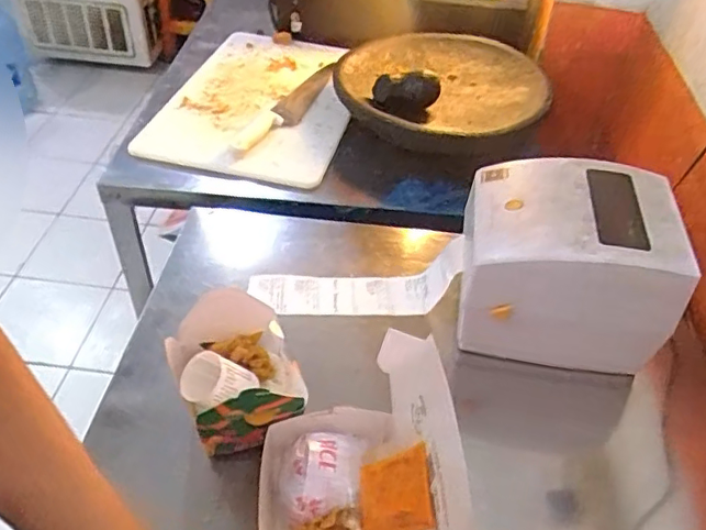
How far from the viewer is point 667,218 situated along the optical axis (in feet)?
2.06

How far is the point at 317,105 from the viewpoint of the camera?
1.08 meters

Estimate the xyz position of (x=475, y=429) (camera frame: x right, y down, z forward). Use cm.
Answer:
(15.5, 20.7, 79.5)

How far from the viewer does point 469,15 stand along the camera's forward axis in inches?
47.70

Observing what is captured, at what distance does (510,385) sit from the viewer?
74.0 cm

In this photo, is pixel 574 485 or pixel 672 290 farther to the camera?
pixel 574 485

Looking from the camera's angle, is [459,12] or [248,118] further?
[459,12]

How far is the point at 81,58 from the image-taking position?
8.663ft

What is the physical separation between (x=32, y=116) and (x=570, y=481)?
7.756ft

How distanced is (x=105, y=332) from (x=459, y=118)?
52.23 inches

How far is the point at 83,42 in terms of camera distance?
259.5cm

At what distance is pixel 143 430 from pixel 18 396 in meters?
0.23

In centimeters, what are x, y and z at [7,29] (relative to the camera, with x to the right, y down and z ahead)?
(-133.7, -91.1, 247.0)

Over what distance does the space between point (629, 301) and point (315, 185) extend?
0.46 meters

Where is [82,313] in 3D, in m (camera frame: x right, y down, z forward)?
(-0.848, 0.154, 2.002)

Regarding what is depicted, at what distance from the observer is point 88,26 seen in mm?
2571

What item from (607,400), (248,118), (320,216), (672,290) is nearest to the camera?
(672,290)

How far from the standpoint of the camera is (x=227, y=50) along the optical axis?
3.894 feet

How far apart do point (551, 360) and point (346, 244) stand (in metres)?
0.29

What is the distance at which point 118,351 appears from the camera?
1.85 meters

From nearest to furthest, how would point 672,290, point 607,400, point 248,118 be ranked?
point 672,290, point 607,400, point 248,118

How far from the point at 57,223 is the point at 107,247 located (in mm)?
204
